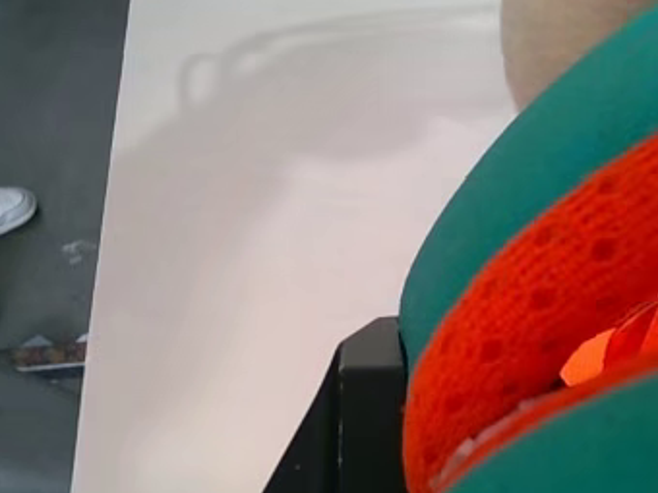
Query: How far back from the lens is the spot at (208, 49)? Report lengths in cm. Digits only.
Result: 38.0
Query: How far back from the lens is the spot at (376, 24)? Report lengths in cm. Digits only.
Result: 38.5
Query: How far back from the lens is the spot at (415, 273)? Report lengths in cm. Digits only.
Result: 7.7
Query: How far back from the lens is the spot at (525, 138)? Report lengths in cm. Digits only.
Result: 6.2
Query: How far back from the lens is the spot at (122, 142)? Report lengths in cm. Digits only.
Result: 34.3
Query: How far back from the lens is the spot at (552, 145)? Report lengths in cm. Digits only.
Result: 5.9
